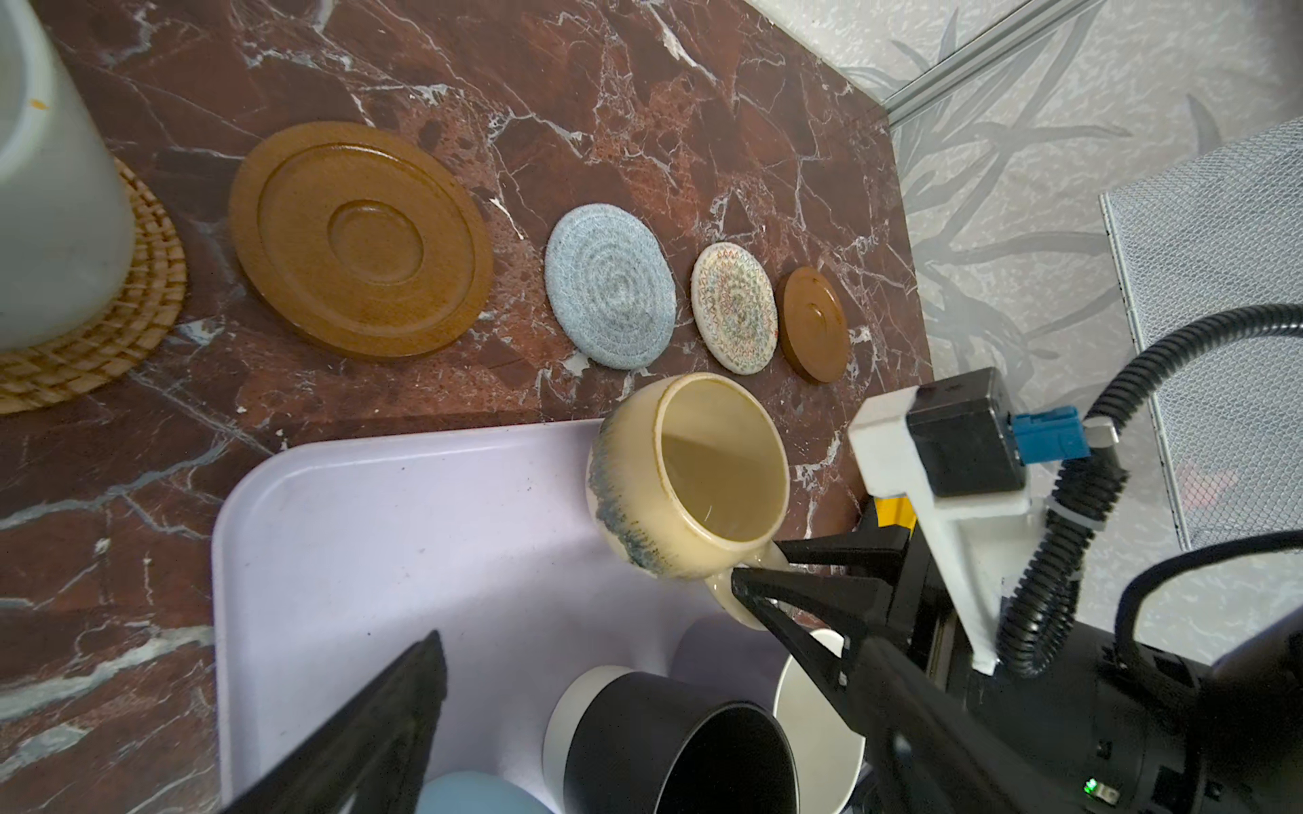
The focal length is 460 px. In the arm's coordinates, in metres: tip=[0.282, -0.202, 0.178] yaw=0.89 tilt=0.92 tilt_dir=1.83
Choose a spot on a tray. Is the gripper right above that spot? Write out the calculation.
Tray: pixel (377, 540)
Where the gripper would land: (434, 585)
Gap right in the image ≈ -0.026 m
Gap up in the image ≈ 0.020 m
Image right, in the arm's axes = (cos(yaw), sin(yaw)) = (cos(0.89), sin(0.89)) = (0.629, 0.777)
Image up, in the arm's axes = (-sin(yaw), cos(yaw)) = (-0.777, 0.629)
Move = gap right × image right + gap up × image up = -0.026 × (0.629, 0.777) + 0.020 × (-0.777, 0.629) = (-0.032, -0.008) m
Goal = tip + move = (0.282, -0.202) + (-0.032, -0.008) = (0.250, -0.210) m
Length of the move = √((-0.032)² + (-0.008)²) = 0.033 m
Lined up (within 0.02 m)? 0.033 ≥ 0.02, so no
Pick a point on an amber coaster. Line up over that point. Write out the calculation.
Amber coaster: pixel (364, 249)
Where the gripper would land: (434, 585)
Gap right in the image ≈ -0.047 m
Gap up in the image ≈ 0.147 m
Image right, in the arm's axes = (cos(yaw), sin(yaw)) = (cos(0.89), sin(0.89)) = (0.629, 0.777)
Image up, in the arm's axes = (-sin(yaw), cos(yaw)) = (-0.777, 0.629)
Move = gap right × image right + gap up × image up = -0.047 × (0.629, 0.777) + 0.147 × (-0.777, 0.629) = (-0.144, 0.056) m
Goal = tip + move = (0.282, -0.202) + (-0.144, 0.056) = (0.138, -0.146) m
Length of the move = √((-0.144)² + 0.056²) = 0.155 m
Lined up before the move (within 0.02 m)? 0.155 ≥ 0.02, so no
